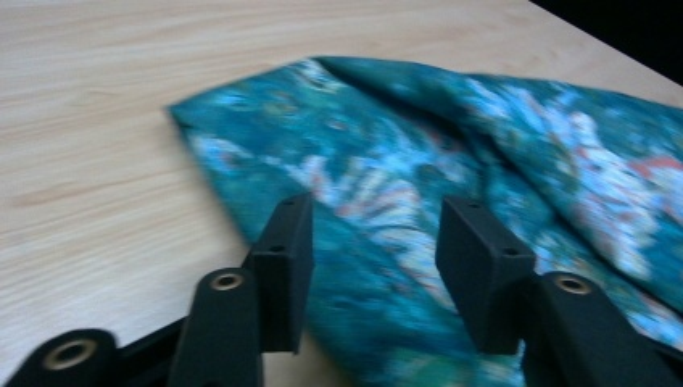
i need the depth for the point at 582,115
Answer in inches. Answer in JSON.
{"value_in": 7.9}

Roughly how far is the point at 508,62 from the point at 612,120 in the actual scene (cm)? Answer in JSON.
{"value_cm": 13.1}

